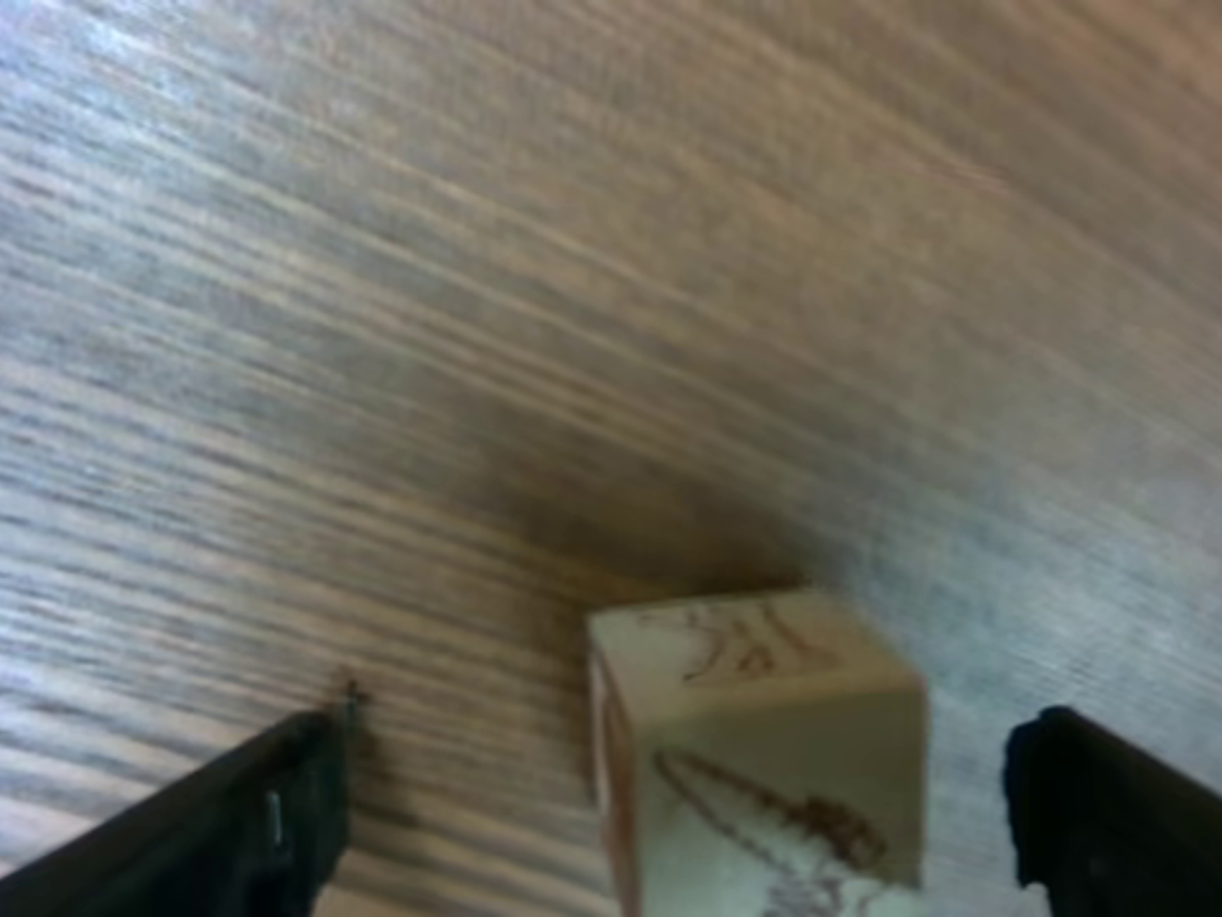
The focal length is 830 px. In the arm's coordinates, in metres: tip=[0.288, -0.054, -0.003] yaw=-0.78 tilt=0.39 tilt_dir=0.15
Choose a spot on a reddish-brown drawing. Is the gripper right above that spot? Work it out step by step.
Reddish-brown drawing: at (752, 648)
Going straight down, the gripper lands at: (674, 754)
Gap right in the image: about 0.006 m
Gap up in the image: about 0.015 m
Image right, in the arm's axes = (cos(yaw), sin(yaw)) = (cos(-0.78), sin(-0.78)) = (0.711, -0.703)
Image up, in the arm's axes = (-sin(yaw), cos(yaw)) = (0.703, 0.711)
Move = gap right * image right + gap up * image up = 0.006 * (0.711, -0.703) + 0.015 * (0.703, 0.711) = (0.015, 0.006) m
Target = tip + move = (0.288, -0.054) + (0.015, 0.006) = (0.303, -0.048) m
Length of the move = sqrt(0.015^2 + 0.006^2) = 0.016 m
Lined up (within 0.02 m)? 0.016 < 0.02, so yes
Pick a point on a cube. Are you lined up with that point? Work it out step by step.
Cube: at (759, 701)
Going straight down, the gripper lands at: (674, 754)
Gap right in the image: about 0.002 m
Gap up in the image: about 0.015 m
Image right, in the arm's axes = (cos(yaw), sin(yaw)) = (cos(-0.78), sin(-0.78)) = (0.711, -0.703)
Image up, in the arm's axes = (-sin(yaw), cos(yaw)) = (0.703, 0.711)
Move = gap right * image right + gap up * image up = 0.002 * (0.711, -0.703) + 0.015 * (0.703, 0.711) = (0.012, 0.009) m
Target = tip + move = (0.288, -0.054) + (0.012, 0.009) = (0.300, -0.045) m
Length of the move = sqrt(0.012^2 + 0.009^2) = 0.015 m
Lined up (within 0.02 m)? 0.015 < 0.02, so yes
